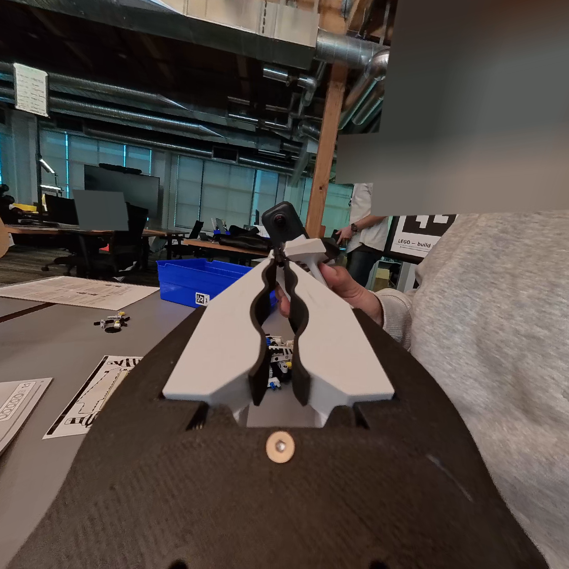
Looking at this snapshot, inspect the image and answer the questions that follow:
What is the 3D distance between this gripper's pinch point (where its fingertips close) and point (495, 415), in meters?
0.214

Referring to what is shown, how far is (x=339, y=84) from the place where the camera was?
2.695 metres

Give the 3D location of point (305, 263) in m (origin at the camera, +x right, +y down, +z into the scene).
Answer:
(0.017, -0.017, 0.198)

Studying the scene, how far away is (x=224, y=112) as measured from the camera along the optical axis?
423.0cm

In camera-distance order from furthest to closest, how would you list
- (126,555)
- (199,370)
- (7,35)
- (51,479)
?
1. (7,35)
2. (51,479)
3. (199,370)
4. (126,555)

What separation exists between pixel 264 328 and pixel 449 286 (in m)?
0.377

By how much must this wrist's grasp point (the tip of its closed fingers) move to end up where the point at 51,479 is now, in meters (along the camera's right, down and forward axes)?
(-0.180, 0.164, 0.031)

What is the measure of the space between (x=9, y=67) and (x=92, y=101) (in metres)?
1.043

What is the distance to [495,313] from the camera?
209 mm

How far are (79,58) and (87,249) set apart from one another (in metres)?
3.923

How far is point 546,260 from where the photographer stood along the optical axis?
194mm

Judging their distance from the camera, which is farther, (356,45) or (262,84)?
(262,84)

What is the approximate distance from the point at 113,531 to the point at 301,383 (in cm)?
4.9

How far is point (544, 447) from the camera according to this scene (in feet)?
0.515

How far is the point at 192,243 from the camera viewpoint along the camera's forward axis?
5.777 ft

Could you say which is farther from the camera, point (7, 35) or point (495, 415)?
point (7, 35)

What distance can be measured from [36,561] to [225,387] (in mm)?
40

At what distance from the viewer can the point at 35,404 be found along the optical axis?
24.8cm

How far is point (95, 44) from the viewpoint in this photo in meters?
3.331

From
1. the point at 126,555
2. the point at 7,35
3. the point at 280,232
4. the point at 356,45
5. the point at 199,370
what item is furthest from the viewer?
the point at 7,35

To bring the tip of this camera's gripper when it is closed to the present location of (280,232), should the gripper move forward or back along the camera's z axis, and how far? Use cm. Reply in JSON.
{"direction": "forward", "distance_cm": 15.5}

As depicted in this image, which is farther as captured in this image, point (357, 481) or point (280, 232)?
point (280, 232)

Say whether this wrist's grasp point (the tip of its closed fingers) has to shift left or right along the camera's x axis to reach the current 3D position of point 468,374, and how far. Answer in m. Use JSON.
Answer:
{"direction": "right", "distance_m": 0.170}

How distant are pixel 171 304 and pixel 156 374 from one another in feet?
1.971

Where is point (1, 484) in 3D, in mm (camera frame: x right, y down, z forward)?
(-208, 147, 176)

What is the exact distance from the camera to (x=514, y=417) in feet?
0.602

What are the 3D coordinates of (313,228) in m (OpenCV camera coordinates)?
(0.377, -0.715, 3.056)
